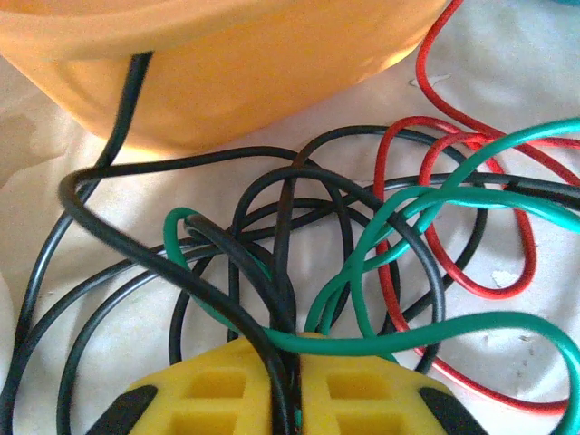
In this image, the depth of the point at (x=217, y=91) is roughly 3.8 inches.
In this image, the depth of the point at (x=527, y=51) is roughly 5.6 inches.
Between the point at (x=264, y=129) and the point at (x=163, y=374), the object deeper in the scene is the point at (x=264, y=129).
The distance from the point at (x=527, y=51) to the point at (x=281, y=174) is 4.7 inches.
The distance from the camera to the point at (x=565, y=399) is 4.0 inches.
